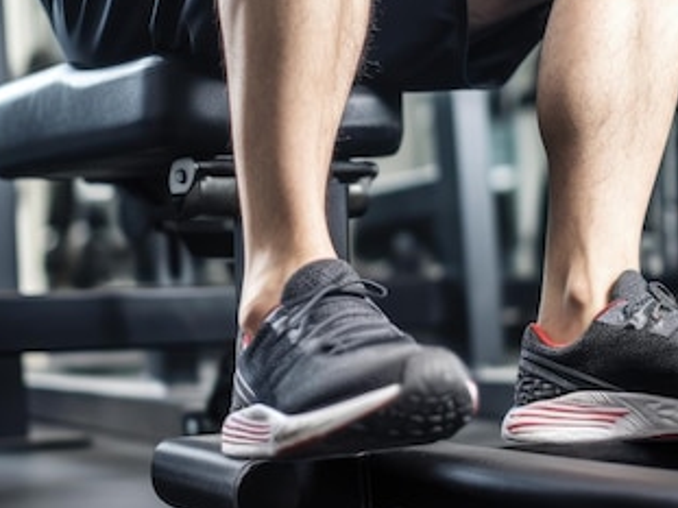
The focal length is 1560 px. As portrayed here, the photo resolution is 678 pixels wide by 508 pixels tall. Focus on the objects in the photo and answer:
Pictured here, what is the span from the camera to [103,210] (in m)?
6.77

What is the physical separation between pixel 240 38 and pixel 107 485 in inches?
45.6

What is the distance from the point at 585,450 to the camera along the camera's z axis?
1112 millimetres

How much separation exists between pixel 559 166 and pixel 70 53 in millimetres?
506

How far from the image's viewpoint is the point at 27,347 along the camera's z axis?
84.2 inches

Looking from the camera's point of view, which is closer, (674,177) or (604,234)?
(604,234)

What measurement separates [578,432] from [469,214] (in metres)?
1.71

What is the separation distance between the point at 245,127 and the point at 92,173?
1.63 feet

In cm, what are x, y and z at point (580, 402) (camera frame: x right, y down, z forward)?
(18, 11, 120)

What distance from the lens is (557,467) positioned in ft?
3.38

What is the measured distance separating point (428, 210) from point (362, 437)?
248 cm

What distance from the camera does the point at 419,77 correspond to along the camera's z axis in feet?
4.82

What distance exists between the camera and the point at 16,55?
7061 mm

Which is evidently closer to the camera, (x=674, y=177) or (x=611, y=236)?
(x=611, y=236)

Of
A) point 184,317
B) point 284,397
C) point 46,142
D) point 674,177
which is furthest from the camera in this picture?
point 674,177

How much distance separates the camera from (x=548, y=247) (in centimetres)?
126

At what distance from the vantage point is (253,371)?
112cm

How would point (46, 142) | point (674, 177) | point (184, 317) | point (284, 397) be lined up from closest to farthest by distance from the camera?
1. point (284, 397)
2. point (46, 142)
3. point (184, 317)
4. point (674, 177)

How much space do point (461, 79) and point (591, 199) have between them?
10.6 inches

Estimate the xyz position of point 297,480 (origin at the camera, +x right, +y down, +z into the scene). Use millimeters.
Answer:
(-31, 171, 1189)

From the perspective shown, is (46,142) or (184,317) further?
(184,317)

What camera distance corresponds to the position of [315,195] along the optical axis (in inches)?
44.9

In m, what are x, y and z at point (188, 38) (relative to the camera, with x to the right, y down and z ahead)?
(-0.13, -0.19, 1.36)
